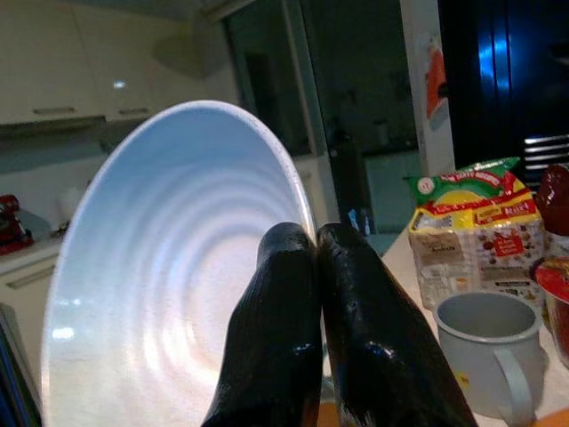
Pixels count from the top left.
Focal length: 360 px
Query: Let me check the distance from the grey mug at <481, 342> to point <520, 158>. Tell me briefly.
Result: Around 31.6 centimetres.
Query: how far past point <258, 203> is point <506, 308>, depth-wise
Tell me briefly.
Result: 17.5 centimetres, approximately.
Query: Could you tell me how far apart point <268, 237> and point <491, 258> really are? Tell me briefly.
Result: I get 40.6 centimetres.
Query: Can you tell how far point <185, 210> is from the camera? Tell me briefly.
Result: 18.0 centimetres, roughly.
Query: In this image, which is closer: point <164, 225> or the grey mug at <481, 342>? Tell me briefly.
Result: The nearer one is point <164, 225>.
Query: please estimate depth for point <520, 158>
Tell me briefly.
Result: I'd say 48.6 centimetres.
